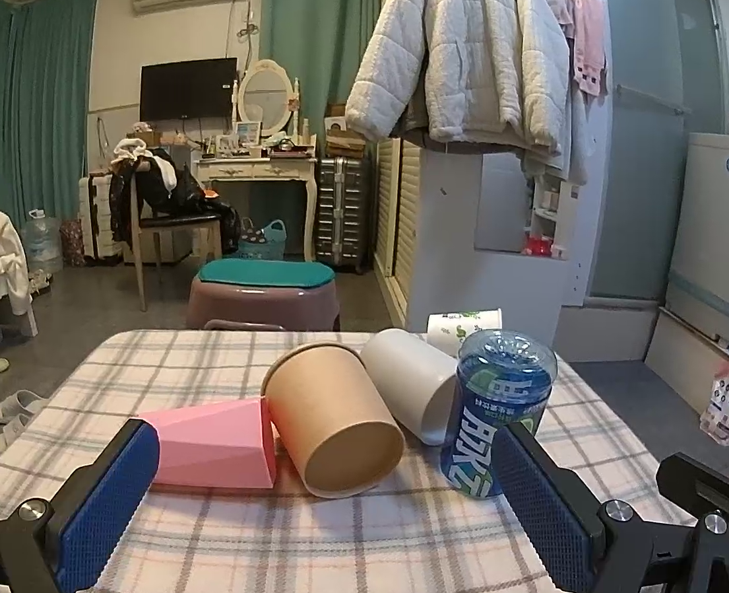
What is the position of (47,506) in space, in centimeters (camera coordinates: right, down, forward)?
(-6.2, 4.2, 5.5)

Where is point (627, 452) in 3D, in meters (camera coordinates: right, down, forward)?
(0.254, 0.142, 0.307)

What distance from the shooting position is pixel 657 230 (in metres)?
1.420

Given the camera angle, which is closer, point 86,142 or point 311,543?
point 311,543

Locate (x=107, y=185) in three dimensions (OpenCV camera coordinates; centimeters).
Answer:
(-168.4, -76.0, 223.3)

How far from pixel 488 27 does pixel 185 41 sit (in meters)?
2.374

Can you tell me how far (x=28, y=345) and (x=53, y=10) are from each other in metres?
3.066

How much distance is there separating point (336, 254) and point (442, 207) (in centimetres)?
126.7

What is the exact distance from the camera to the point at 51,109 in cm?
238.8

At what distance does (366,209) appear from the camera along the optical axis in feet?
8.054

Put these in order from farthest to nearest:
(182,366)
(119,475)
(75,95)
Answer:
(75,95) → (182,366) → (119,475)

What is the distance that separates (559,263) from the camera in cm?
139.5

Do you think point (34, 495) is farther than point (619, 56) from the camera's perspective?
No

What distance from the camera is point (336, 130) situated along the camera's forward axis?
247.4cm

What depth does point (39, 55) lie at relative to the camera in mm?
2180

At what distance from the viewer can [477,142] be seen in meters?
1.115

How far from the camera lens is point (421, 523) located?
9.59 inches

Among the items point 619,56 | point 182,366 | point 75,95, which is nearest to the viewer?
point 182,366

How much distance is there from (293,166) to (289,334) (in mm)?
2002

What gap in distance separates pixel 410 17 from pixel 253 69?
1845mm

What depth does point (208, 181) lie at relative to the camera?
230.3 cm

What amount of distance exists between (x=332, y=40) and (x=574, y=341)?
2376 mm

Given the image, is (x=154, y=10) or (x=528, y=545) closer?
(x=528, y=545)
